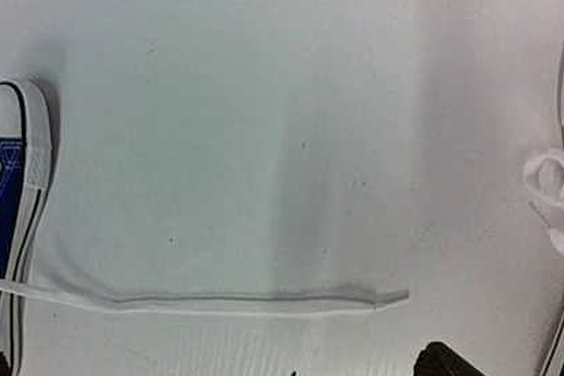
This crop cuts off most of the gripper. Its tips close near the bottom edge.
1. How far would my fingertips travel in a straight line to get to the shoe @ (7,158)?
26.6 centimetres away.
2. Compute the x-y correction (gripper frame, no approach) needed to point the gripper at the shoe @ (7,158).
Go 14.8 centimetres left and 6.3 centimetres down.
